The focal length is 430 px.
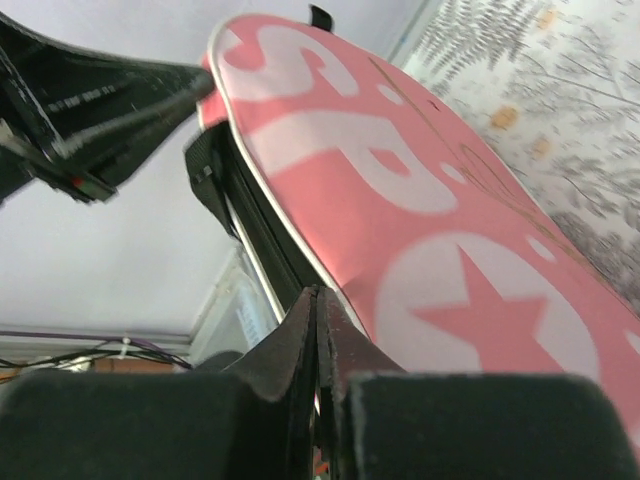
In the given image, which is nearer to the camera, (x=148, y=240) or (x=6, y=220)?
(x=6, y=220)

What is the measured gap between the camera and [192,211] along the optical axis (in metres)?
0.607

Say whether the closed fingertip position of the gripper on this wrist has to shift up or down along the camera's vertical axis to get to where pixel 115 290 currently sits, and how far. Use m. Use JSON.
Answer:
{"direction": "down", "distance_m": 0.055}

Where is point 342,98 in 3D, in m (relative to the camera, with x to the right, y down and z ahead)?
(0.012, -0.077, 0.236)

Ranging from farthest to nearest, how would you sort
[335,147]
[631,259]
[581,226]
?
[581,226], [631,259], [335,147]

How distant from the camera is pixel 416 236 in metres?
0.179

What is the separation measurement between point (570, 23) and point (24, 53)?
0.361 m

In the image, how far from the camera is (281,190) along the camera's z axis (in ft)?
0.589

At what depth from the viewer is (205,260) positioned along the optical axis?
673 mm

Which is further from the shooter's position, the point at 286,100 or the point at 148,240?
the point at 148,240

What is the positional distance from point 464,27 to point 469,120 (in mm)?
98

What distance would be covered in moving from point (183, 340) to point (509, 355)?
0.671 meters

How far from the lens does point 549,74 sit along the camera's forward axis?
0.331m

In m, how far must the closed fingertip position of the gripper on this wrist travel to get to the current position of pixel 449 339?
0.050

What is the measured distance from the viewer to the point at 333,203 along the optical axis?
17.7cm

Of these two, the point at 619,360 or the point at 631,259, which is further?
the point at 631,259

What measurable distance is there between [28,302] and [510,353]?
0.637 metres

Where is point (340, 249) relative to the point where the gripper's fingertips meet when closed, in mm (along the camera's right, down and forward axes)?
(9, -16, 16)

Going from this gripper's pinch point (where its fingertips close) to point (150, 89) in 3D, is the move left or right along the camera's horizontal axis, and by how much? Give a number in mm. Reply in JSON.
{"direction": "left", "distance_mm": 86}

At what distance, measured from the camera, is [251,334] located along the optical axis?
600 mm

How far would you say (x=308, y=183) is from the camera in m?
0.181

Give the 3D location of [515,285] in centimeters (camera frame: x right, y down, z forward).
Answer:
(8.3, 1.9, 18.3)

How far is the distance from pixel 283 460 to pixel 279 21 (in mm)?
277

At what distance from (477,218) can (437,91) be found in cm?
24.8

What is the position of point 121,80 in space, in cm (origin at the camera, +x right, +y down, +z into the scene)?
(-10.1, -8.1, 22.0)

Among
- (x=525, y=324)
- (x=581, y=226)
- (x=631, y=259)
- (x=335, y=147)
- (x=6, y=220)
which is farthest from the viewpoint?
(x=6, y=220)

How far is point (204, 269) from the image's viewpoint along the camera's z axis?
682mm
